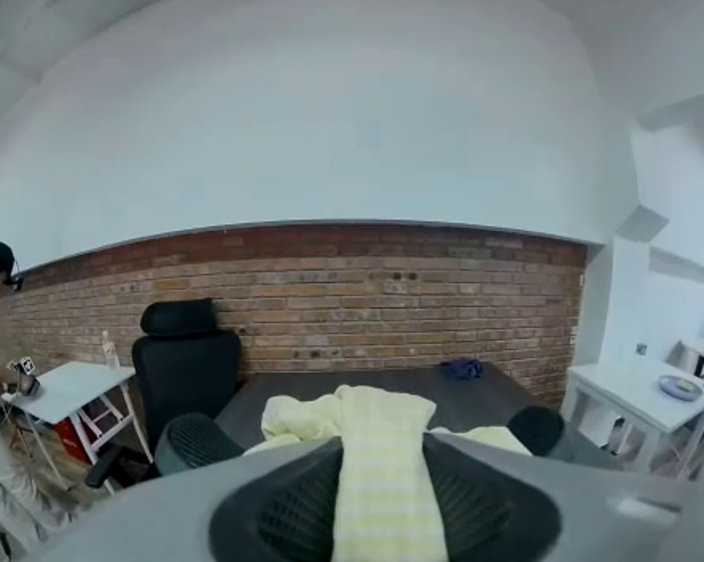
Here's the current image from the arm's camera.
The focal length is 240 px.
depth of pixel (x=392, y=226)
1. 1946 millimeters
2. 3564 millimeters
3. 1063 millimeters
3. 1063 millimeters
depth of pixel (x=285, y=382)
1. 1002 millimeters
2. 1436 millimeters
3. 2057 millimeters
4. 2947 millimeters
1. 1002 millimeters
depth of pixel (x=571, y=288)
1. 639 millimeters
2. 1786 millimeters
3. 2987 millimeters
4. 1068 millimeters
4. 1068 millimeters
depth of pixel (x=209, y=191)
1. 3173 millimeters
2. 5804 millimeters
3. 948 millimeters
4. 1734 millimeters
3. 948 millimeters
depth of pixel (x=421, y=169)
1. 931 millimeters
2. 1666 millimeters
1. 931 millimeters
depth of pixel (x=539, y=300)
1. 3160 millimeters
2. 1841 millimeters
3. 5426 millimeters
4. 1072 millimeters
4. 1072 millimeters
